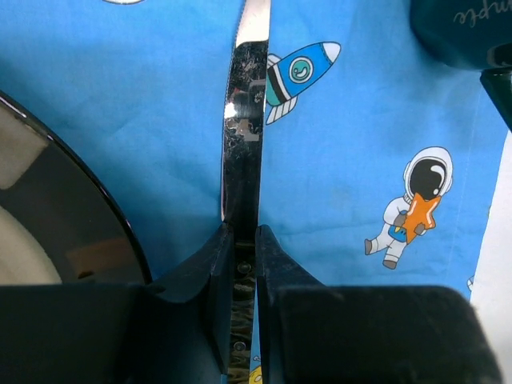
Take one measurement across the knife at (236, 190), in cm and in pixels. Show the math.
True span ≈ 1.7 cm
Edge pixels: (222, 190), (258, 192)
Span in pixels = √((258 − 222)² + (192 − 190)²) = 36 px
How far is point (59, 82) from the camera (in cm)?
11.2
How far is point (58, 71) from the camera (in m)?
0.112
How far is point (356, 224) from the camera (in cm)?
17.7
